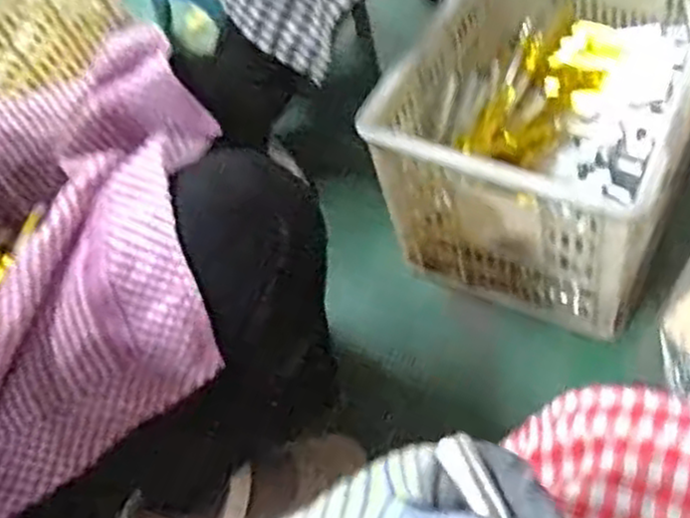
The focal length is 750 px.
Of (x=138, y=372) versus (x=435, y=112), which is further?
(x=435, y=112)

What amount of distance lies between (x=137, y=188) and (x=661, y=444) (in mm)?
372

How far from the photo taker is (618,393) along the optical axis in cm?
45.9

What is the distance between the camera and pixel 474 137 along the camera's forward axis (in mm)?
916

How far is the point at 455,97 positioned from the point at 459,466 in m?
0.693

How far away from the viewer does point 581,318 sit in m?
0.852

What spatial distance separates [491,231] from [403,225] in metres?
0.121

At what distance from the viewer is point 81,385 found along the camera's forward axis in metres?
0.509

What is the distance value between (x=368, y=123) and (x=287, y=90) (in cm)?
27.1

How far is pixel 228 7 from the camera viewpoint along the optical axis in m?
0.889

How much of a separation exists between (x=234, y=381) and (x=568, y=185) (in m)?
0.411

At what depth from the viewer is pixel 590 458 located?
42.6 cm

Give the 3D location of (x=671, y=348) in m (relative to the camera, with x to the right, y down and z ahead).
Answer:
(0.257, 0.070, 0.553)

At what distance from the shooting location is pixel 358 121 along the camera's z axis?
76.6cm

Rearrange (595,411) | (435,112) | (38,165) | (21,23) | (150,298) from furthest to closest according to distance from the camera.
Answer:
(21,23), (435,112), (38,165), (150,298), (595,411)

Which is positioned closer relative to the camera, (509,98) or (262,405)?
(262,405)

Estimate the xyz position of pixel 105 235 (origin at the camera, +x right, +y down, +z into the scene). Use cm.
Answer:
(-15.2, -1.6, 52.3)

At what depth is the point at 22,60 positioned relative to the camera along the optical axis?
3.384 feet

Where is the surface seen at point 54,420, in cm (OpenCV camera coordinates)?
(-17.9, 10.3, 51.4)

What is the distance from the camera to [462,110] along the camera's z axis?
91.7cm

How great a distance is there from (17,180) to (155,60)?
0.146 metres

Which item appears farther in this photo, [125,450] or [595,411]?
[125,450]

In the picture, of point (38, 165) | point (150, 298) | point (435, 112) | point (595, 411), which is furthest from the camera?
point (435, 112)
